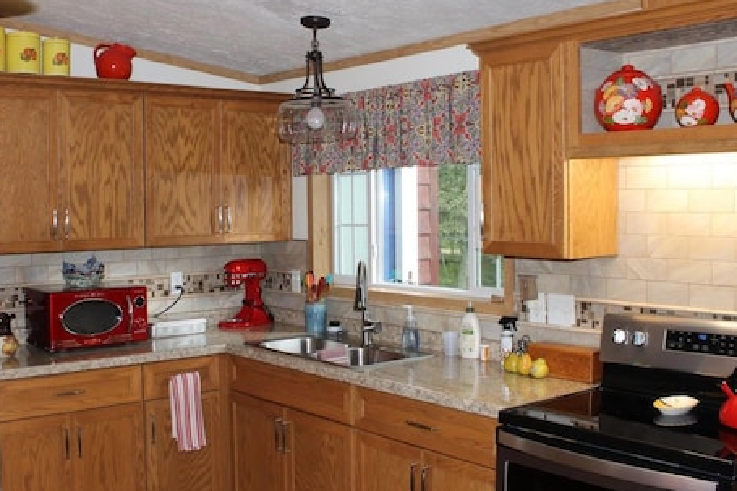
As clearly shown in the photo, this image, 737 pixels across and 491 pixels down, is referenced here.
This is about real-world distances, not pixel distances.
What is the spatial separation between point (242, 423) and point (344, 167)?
1.33 meters

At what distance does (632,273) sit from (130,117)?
2375mm

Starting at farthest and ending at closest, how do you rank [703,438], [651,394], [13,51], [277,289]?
[277,289], [13,51], [651,394], [703,438]

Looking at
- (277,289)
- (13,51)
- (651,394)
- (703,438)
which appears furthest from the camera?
(277,289)

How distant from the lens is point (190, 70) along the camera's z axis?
454 centimetres

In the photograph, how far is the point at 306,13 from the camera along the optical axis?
11.5 ft

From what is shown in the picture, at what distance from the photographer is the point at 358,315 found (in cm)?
430

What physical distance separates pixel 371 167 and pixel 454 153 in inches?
21.6

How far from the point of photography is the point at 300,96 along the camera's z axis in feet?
12.1

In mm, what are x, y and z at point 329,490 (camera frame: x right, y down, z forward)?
(-161, 1001, 3539)

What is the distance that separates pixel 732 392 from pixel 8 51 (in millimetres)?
3224

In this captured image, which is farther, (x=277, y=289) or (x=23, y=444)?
(x=277, y=289)

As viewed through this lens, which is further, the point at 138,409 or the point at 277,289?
the point at 277,289

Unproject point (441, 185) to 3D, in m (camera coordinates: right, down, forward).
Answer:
(0.34, -0.28, 4.09)

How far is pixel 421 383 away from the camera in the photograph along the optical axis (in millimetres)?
3165

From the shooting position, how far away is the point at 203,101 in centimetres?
427

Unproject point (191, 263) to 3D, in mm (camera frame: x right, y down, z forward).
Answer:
(-964, 97, 4641)

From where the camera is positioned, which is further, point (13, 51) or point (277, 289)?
point (277, 289)

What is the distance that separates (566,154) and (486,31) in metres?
0.79

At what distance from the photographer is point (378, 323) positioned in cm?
404

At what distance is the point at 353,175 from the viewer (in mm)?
4500

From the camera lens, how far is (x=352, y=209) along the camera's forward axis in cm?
451

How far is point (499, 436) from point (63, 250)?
2.20m
